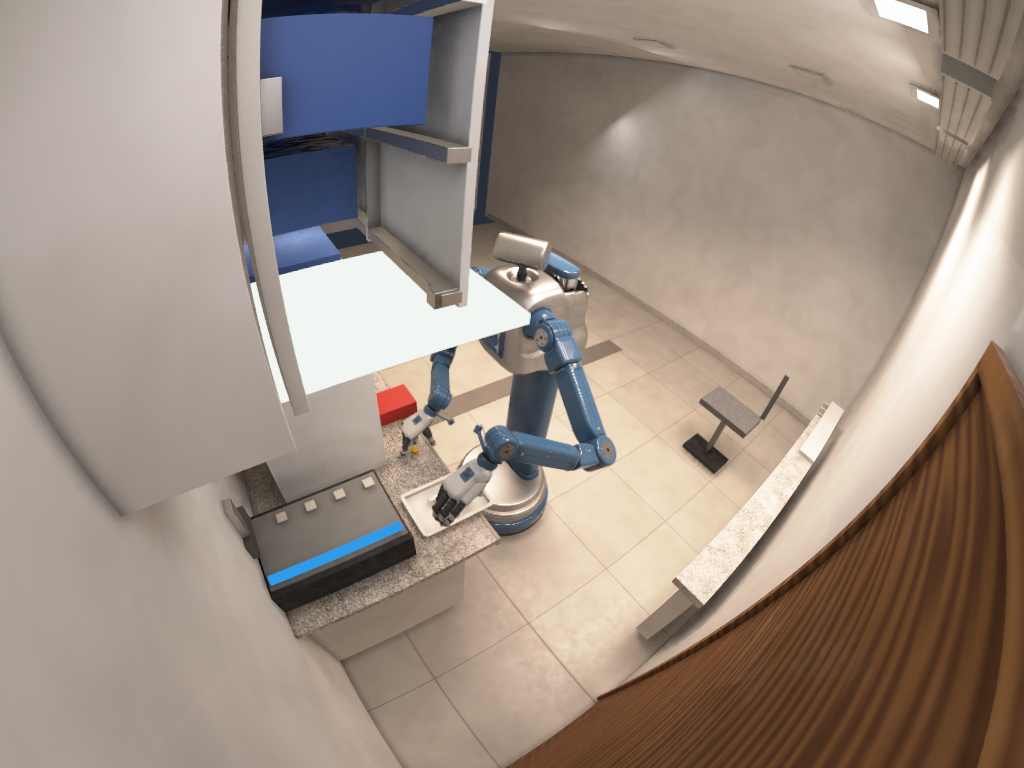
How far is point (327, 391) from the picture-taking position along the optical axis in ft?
4.41

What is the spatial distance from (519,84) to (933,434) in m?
6.74

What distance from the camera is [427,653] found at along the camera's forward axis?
1.84 m

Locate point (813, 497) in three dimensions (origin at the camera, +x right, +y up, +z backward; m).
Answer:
(1.405, -0.529, -1.544)

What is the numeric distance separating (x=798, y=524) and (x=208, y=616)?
6.380ft

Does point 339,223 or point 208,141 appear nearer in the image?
point 208,141

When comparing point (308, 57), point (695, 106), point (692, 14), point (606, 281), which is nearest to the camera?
point (308, 57)

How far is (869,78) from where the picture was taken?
121.8cm

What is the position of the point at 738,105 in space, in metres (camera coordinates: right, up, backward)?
(2.212, 2.719, -3.021)

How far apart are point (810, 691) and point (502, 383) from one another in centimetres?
333.8

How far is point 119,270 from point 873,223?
168.54 inches

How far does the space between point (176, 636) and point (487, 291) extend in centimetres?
100.2

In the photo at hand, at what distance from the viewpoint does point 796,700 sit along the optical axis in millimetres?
282

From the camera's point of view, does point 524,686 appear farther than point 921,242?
No

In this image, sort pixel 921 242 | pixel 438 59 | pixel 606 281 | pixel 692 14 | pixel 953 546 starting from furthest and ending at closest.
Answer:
pixel 606 281 > pixel 921 242 > pixel 692 14 > pixel 438 59 > pixel 953 546

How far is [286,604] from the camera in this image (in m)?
1.14

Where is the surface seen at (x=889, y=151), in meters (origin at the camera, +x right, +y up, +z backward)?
(3.122, 1.923, -2.048)

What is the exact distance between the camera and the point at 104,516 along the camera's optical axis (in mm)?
333

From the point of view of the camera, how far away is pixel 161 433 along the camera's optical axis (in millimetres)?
378

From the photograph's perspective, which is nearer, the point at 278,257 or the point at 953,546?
the point at 953,546

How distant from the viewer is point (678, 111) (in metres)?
3.58

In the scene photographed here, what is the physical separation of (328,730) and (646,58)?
18.727 feet

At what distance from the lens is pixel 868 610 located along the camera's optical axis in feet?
0.99
